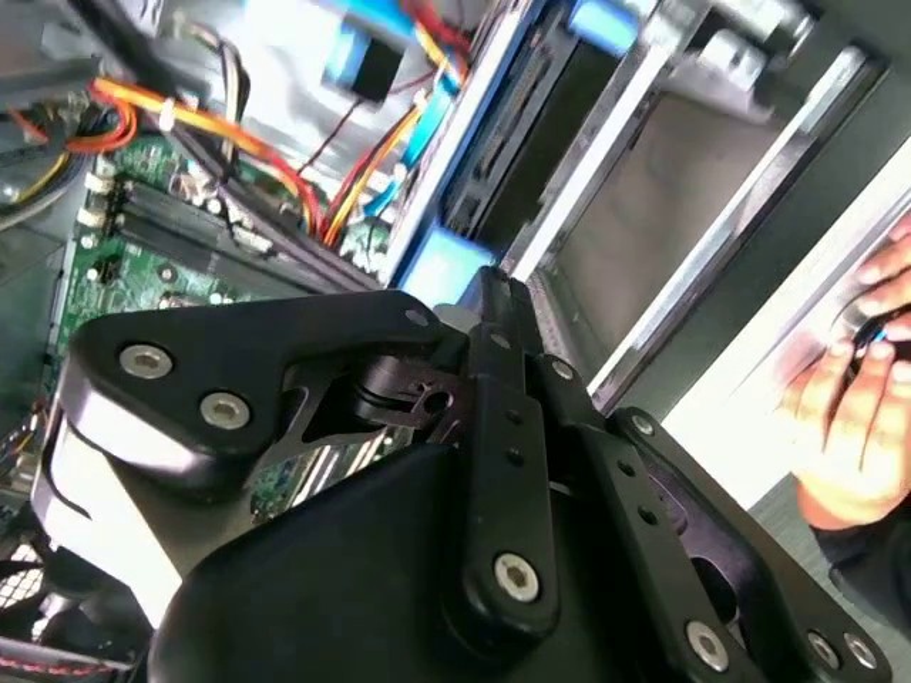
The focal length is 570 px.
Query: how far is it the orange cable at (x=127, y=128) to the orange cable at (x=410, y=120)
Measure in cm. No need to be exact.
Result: 13 cm
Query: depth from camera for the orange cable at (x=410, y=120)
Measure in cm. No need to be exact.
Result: 24 cm
